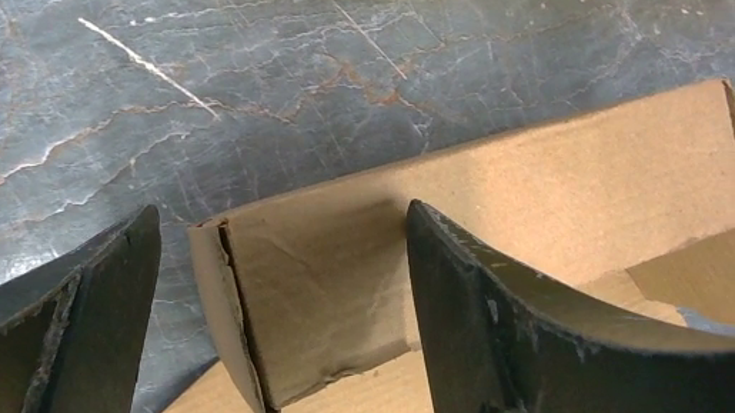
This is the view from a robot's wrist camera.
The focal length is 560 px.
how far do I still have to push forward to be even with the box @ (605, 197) Roughly 0.016 m.
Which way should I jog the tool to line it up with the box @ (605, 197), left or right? Pretty sure it's right.
